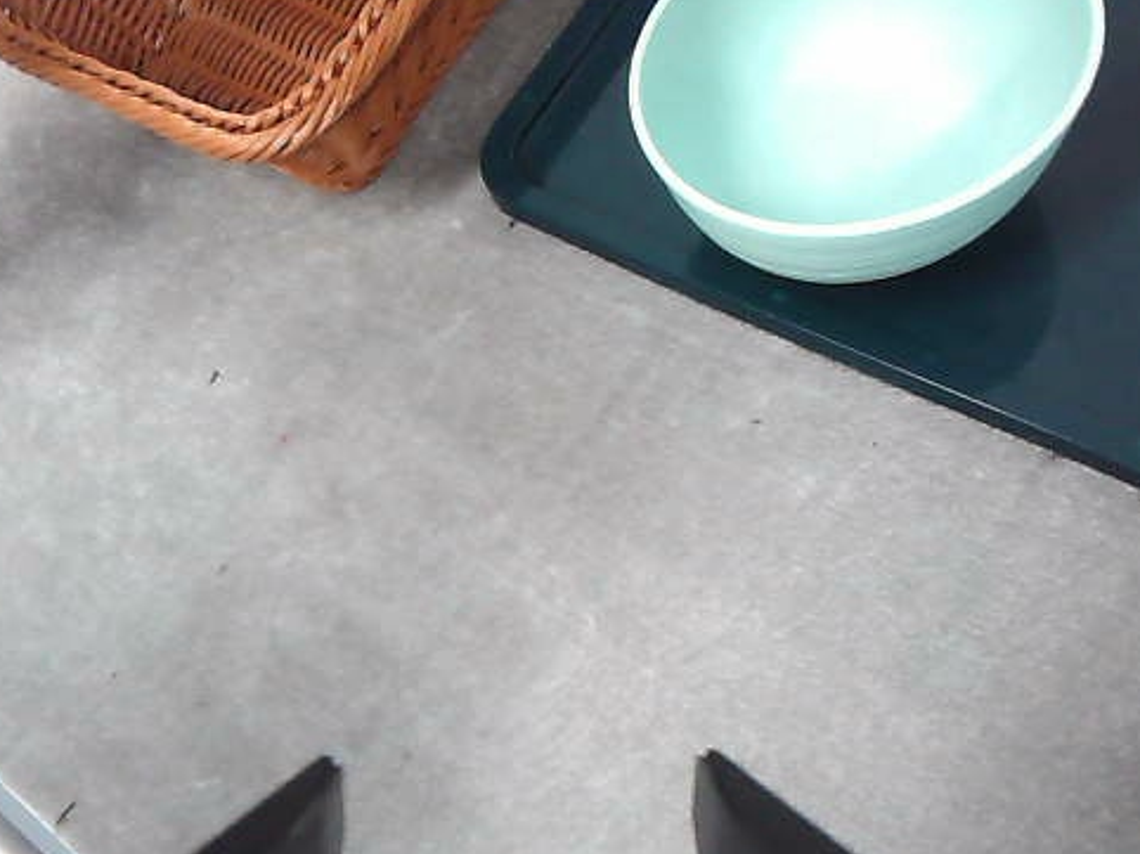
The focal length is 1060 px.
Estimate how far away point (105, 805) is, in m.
0.338
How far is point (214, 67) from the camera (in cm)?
44.1
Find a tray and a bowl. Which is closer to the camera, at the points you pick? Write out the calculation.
Tray: pixel (1136, 327), depth ≈ 29.0 cm
Bowl: pixel (864, 110), depth ≈ 33.9 cm
Depths: 29.0 < 33.9
Answer: tray
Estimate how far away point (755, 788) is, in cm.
11.1
